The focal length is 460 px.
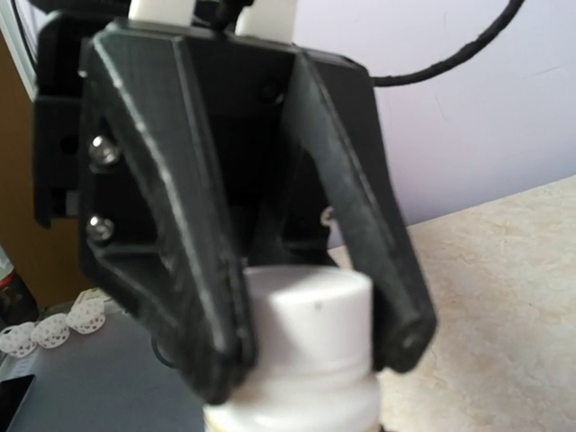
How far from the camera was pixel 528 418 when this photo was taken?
0.365 m

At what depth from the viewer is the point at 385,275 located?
8.1cm

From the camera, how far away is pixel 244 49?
11.0 cm

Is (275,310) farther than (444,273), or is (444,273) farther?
(444,273)

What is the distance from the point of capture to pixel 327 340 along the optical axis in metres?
0.069

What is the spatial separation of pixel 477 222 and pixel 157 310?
0.675 metres

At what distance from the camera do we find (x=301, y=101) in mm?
115

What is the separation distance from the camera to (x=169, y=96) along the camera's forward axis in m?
0.084

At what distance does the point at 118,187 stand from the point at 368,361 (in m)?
0.066

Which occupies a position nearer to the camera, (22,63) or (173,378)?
(173,378)

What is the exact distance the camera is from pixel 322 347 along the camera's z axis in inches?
2.70

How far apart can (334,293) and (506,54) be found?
2.436ft

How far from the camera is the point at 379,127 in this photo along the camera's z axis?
0.107 meters

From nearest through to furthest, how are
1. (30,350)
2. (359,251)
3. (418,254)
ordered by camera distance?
(359,251)
(418,254)
(30,350)

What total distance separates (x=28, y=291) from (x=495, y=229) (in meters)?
0.841

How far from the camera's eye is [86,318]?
2.338 feet

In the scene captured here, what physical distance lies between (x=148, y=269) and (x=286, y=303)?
4.5cm

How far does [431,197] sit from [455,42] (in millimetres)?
258

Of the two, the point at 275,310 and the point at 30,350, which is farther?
the point at 30,350

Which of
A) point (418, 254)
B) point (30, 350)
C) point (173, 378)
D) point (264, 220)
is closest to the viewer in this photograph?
point (264, 220)

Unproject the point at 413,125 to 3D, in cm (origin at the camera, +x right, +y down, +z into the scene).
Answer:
(20.7, -14.4, 70.7)

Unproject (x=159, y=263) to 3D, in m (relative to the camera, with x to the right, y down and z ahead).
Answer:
(-0.029, 0.011, 0.105)

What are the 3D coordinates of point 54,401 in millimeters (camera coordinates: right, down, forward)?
(-317, 257, 570)
